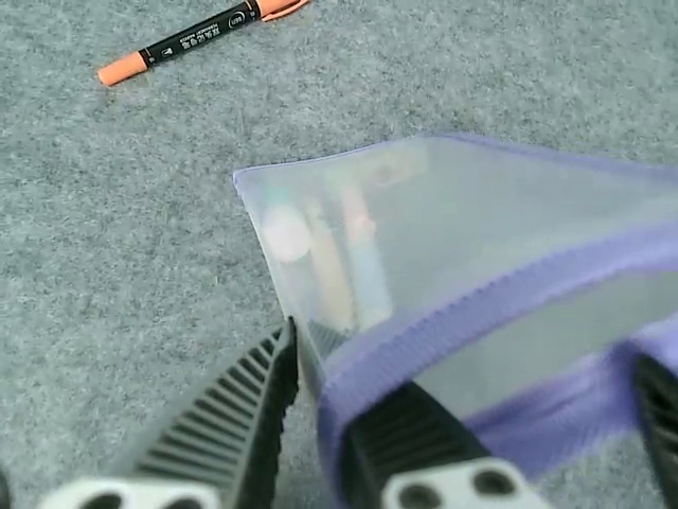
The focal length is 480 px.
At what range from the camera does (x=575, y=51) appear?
335 mm

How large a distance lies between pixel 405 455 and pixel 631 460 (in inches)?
11.57

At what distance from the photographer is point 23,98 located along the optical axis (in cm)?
26.5

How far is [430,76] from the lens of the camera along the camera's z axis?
31.2 cm

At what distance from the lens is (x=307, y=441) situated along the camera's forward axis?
0.267 metres

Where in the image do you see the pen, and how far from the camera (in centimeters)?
(196, 39), 28.0 centimeters

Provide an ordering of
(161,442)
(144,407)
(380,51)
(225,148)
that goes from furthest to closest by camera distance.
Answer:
(380,51)
(225,148)
(144,407)
(161,442)

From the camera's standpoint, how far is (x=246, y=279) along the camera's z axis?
273 mm

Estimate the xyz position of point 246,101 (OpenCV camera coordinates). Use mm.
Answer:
(-55, -92, 288)

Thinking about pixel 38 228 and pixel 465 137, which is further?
pixel 465 137

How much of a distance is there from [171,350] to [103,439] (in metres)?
0.055

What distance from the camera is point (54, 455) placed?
0.244m

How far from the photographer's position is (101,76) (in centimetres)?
26.8

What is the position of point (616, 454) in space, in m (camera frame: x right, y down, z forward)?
(0.174, 0.124, 0.300)

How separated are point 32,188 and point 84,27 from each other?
9.9cm

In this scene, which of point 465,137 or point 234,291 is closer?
point 234,291

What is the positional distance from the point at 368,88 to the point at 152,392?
0.219 m

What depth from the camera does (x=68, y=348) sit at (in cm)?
25.2

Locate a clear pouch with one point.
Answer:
[465, 255]
